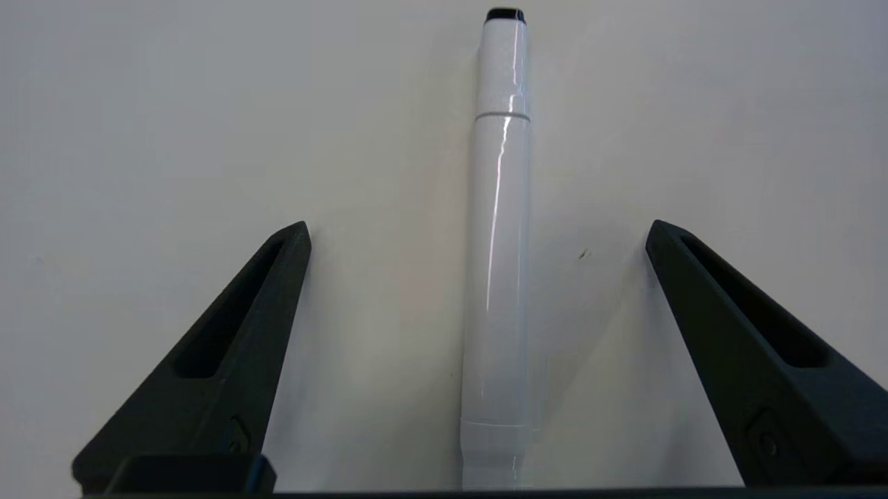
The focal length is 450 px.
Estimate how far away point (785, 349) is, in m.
0.080
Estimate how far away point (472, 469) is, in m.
0.107
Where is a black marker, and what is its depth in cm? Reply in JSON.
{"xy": [498, 276], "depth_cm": 11.8}
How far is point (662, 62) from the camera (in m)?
0.142
